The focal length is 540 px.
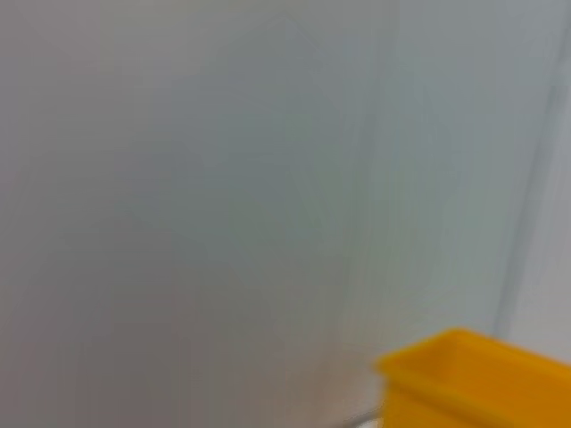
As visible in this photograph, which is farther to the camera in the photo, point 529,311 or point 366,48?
point 529,311

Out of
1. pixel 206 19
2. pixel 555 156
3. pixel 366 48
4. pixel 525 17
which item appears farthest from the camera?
pixel 555 156

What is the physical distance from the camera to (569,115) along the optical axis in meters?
0.696

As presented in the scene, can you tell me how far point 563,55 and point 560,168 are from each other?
14.0 centimetres

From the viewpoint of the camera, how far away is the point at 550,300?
0.756 metres

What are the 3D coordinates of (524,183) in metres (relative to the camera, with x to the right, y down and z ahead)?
(0.315, -0.043, 0.707)

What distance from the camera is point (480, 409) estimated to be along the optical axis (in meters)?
0.434

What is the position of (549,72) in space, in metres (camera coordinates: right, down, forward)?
(0.329, -0.176, 0.671)

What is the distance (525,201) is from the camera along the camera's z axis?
0.722m

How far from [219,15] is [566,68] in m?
0.511

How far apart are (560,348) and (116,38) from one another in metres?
0.714

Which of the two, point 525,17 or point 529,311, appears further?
point 529,311

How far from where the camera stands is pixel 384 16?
464 millimetres

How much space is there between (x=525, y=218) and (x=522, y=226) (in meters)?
0.012

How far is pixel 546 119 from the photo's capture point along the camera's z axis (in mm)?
694

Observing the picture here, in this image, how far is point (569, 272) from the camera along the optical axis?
2.454 feet

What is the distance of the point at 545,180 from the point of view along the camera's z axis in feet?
2.362

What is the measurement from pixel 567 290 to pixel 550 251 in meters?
0.067

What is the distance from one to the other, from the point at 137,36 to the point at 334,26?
167 mm

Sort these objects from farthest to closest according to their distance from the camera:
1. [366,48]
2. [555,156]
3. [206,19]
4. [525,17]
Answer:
1. [555,156]
2. [525,17]
3. [366,48]
4. [206,19]

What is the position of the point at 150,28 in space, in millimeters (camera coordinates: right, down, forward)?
(-80, -117, 339)

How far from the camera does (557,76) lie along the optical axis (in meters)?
0.680

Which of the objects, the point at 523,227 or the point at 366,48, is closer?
the point at 366,48
